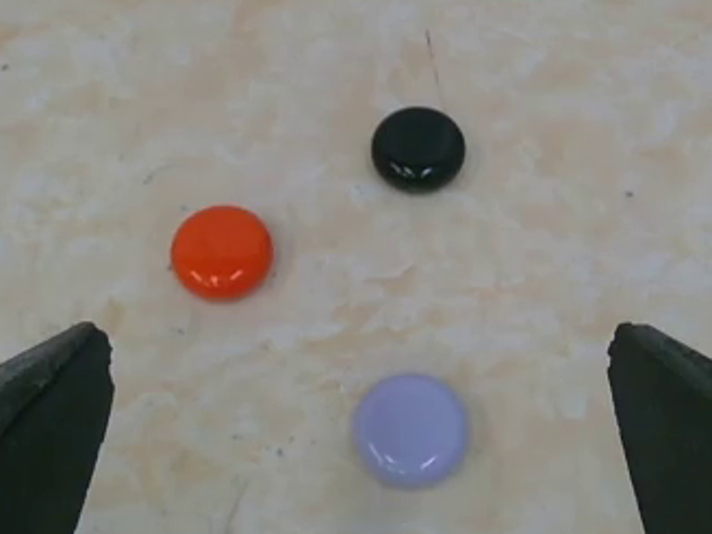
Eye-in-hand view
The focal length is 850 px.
I need to know whether the round lavender disc at pixel <411, 428> is less than 400 millimetres from the hand's fingertips.
=> Yes
